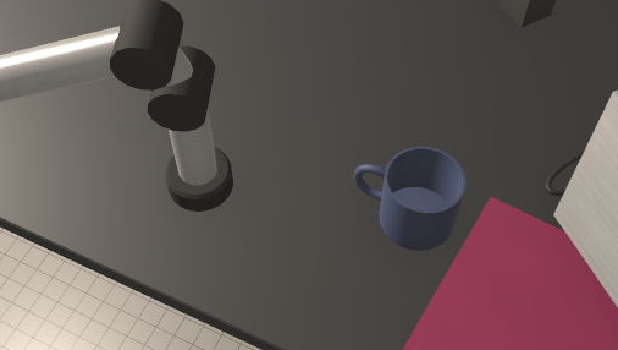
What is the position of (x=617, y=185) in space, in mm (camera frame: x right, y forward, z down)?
(303, 795, 10)

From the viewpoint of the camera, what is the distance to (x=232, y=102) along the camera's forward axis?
1030mm

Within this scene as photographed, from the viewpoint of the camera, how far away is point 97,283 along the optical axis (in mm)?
1852

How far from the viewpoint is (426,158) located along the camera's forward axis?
0.901 metres

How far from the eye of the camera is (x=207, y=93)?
2.601 feet

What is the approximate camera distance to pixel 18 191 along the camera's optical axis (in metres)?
0.950

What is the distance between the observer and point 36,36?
3.606 feet

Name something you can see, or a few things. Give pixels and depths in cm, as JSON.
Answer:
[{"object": "mug", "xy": [420, 190], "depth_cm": 94.8}]

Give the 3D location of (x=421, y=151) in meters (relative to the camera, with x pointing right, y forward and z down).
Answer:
(0.126, 0.891, -0.027)

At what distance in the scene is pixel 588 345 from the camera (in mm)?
843

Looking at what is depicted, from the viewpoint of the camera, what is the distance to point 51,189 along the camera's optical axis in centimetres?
95.2
